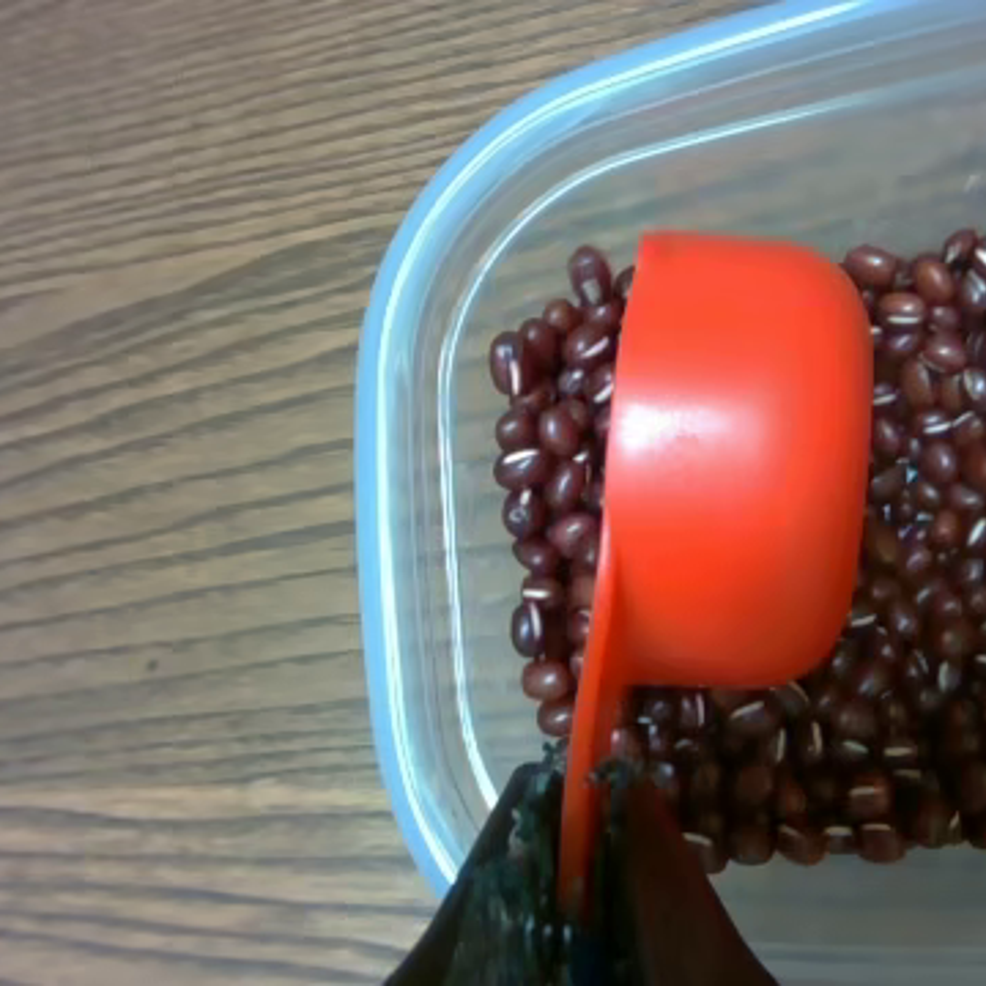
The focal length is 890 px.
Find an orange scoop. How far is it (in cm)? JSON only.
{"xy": [740, 409], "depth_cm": 9.7}
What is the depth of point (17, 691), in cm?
20.3
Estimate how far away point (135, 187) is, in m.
0.218
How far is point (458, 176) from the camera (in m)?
0.110
